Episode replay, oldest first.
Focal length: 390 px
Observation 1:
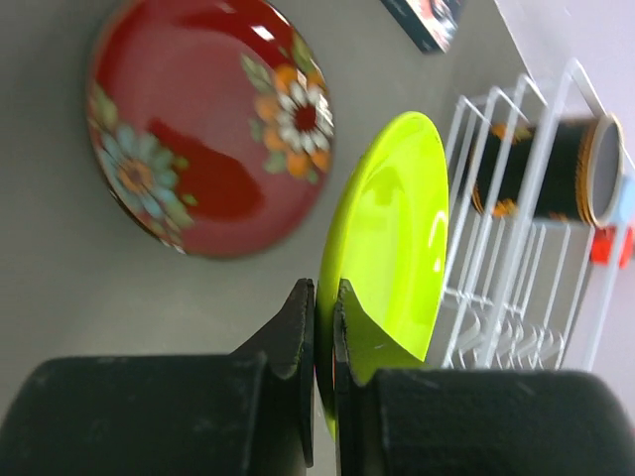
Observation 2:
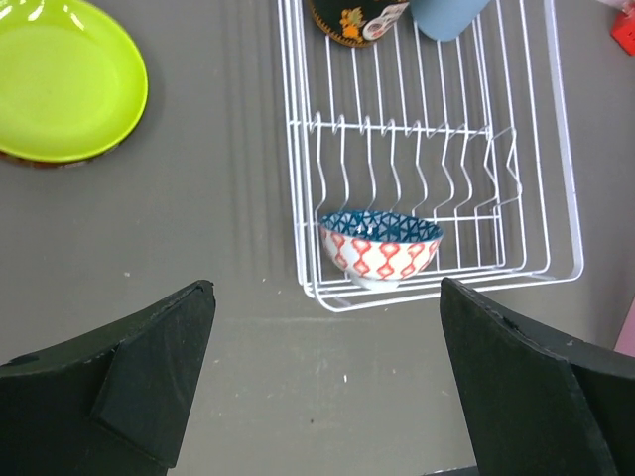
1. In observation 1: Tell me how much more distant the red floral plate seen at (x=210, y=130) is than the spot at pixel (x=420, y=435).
The gap is 20.1cm.
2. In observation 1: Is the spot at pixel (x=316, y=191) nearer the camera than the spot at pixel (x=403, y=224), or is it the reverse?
The closer one is the spot at pixel (x=403, y=224).
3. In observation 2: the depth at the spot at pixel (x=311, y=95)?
Somewhere near 43.3cm.
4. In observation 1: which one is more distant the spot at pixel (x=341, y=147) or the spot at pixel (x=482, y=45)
Farther: the spot at pixel (x=482, y=45)
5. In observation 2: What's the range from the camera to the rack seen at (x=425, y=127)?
The depth is 47.7cm.
